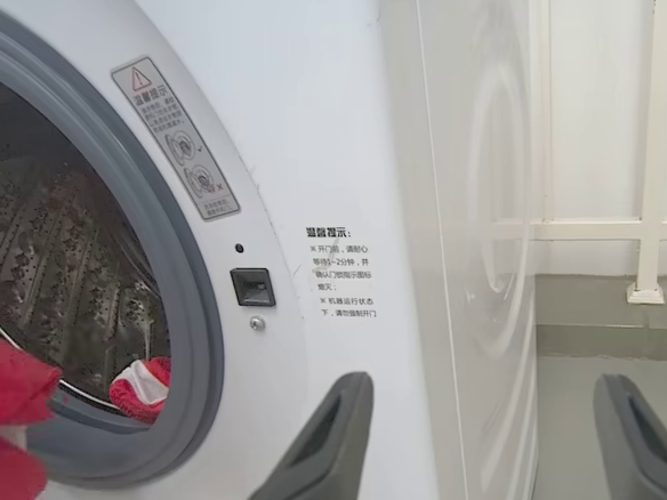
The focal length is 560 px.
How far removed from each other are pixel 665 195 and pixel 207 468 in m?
1.130

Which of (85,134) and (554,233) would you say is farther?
(554,233)

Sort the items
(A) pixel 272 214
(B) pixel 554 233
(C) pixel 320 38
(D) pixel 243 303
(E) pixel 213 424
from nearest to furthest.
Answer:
(C) pixel 320 38 → (A) pixel 272 214 → (D) pixel 243 303 → (E) pixel 213 424 → (B) pixel 554 233

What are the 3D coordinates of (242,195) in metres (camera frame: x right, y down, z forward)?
(-0.045, -0.026, 0.316)

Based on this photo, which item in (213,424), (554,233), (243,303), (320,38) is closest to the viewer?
(320,38)

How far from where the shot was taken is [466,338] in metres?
0.360

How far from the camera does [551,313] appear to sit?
1159mm

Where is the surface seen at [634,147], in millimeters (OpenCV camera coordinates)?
(633, -228, 1139)

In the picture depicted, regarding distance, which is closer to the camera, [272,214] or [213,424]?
[272,214]

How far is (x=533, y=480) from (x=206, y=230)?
2.089 feet

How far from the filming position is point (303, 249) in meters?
0.287

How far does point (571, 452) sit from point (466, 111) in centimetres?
67.7

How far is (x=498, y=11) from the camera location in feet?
1.458

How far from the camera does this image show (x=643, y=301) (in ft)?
3.652

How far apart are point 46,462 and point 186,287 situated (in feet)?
0.792

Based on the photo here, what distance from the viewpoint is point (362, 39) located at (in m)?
0.244

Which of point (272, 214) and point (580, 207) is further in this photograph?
point (580, 207)

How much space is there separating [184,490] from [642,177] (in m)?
1.104

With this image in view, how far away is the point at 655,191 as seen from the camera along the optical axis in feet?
3.463

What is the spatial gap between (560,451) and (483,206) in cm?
60.0

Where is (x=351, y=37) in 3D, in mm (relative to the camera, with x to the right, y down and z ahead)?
(8, -85, 246)

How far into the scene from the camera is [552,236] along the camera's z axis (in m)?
1.202

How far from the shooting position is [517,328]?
0.558 meters
